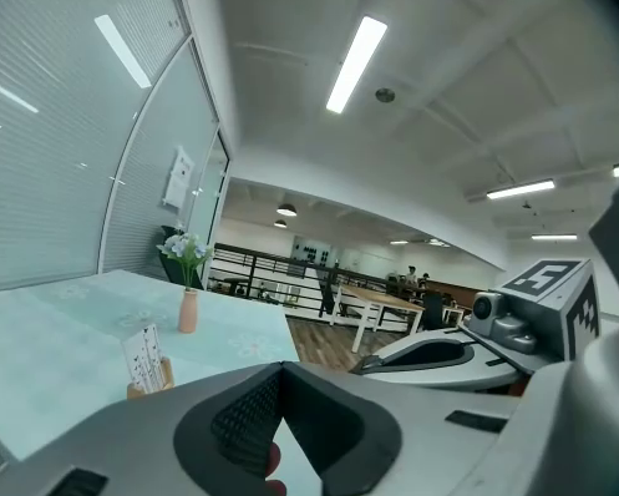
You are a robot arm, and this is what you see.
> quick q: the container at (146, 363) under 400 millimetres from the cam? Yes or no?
yes
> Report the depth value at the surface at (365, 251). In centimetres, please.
roughly 461.8 centimetres
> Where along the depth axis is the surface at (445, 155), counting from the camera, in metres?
roughly 3.071 metres
